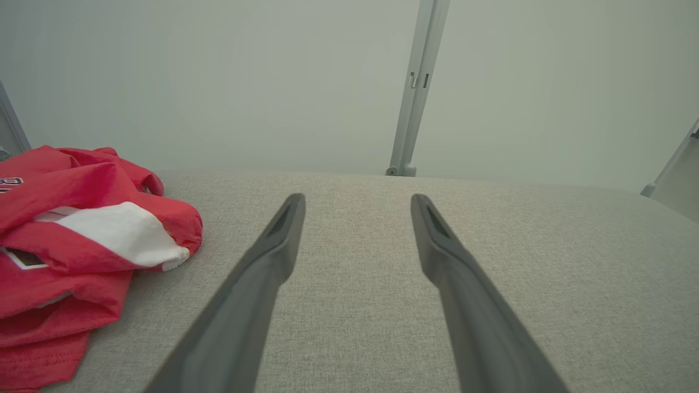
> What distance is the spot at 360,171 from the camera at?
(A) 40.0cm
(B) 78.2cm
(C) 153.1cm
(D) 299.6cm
B
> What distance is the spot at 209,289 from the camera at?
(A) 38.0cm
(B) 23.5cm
B
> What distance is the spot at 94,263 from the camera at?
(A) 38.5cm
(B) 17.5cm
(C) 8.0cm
B
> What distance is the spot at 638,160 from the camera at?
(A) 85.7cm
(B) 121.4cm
A
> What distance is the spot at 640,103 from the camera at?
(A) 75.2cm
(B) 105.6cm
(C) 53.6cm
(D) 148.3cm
A
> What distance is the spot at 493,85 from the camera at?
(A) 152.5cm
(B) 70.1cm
B
